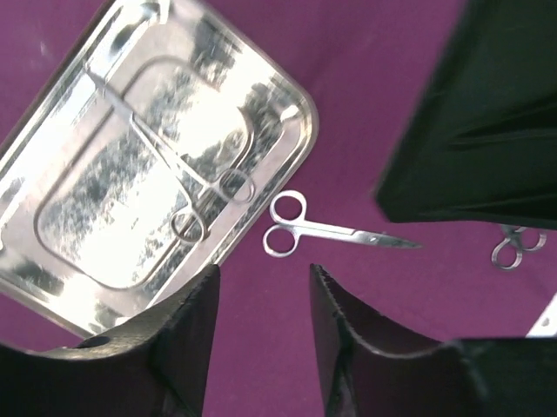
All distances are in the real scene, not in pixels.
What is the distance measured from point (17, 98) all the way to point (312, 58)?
0.675ft

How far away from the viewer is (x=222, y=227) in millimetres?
261

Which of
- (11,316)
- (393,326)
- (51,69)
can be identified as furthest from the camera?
(11,316)

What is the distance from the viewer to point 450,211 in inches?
3.52

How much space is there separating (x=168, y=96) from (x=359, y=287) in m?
0.212

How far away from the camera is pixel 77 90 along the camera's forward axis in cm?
23.0

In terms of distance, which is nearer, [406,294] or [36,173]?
[36,173]

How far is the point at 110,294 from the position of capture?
0.259 m

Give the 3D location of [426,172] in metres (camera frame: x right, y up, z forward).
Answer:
(0.036, 0.010, 0.086)

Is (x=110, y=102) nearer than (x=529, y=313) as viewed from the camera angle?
Yes

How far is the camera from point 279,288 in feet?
0.910

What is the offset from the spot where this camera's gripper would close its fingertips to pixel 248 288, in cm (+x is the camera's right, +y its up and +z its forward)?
(-2.1, -3.8, 12.6)

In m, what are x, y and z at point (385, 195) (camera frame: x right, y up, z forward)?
(0.029, 0.005, 0.096)

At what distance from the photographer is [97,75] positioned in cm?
23.0

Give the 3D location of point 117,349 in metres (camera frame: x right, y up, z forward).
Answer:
(-0.031, -0.026, 0.062)

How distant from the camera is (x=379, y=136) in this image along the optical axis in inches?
10.41

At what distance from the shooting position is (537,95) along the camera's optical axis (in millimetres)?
64

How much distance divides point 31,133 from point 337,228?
0.758 feet

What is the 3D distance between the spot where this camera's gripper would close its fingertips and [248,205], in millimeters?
117

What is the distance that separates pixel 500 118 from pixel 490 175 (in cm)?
1.4

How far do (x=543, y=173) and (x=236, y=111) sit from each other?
8.13 inches

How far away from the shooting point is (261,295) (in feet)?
0.906

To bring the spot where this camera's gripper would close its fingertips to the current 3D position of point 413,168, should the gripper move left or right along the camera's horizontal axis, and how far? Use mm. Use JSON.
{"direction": "right", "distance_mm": 41}

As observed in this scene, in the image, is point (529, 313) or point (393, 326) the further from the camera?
point (529, 313)

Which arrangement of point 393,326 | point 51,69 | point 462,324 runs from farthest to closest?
point 462,324 → point 51,69 → point 393,326

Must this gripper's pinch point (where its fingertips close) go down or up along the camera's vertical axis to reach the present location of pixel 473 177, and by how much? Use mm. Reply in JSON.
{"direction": "up", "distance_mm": 32}
